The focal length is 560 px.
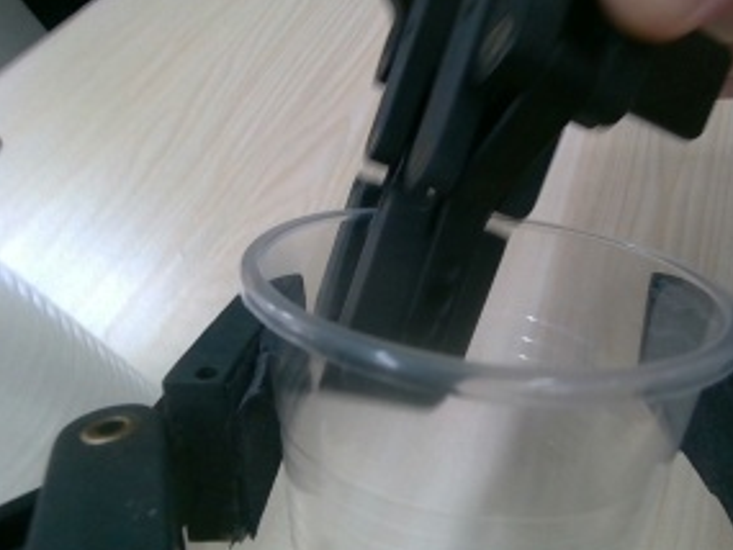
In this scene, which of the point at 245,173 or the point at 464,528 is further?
the point at 245,173

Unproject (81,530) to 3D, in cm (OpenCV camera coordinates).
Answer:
(-2.7, 2.4, 5.5)

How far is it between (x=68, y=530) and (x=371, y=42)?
0.355m

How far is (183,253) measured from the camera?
280 millimetres

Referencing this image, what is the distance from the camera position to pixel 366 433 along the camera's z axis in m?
0.065

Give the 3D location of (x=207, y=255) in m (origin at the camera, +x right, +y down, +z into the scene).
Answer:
(-0.075, -0.009, 0.274)

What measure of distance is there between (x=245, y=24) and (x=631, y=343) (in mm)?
415

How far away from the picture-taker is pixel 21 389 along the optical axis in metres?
0.141

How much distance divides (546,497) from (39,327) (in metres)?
0.139

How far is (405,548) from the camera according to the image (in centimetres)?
7.0

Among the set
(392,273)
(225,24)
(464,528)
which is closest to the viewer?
(464,528)

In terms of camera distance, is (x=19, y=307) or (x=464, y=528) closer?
(x=464, y=528)

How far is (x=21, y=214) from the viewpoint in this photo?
1.126ft

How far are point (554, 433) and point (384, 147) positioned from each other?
0.084 meters

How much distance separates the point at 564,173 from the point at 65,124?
0.341 meters

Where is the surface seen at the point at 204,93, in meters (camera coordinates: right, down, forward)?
(-0.105, -0.119, 0.378)

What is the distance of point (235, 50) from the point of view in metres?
0.408

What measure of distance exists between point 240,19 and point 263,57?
0.249 feet

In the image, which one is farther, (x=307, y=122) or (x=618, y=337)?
(x=307, y=122)

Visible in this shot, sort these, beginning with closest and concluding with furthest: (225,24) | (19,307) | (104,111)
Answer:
(19,307) < (104,111) < (225,24)

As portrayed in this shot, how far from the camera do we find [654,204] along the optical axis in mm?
217

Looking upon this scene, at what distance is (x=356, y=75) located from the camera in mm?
341

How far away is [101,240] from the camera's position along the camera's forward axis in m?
0.305
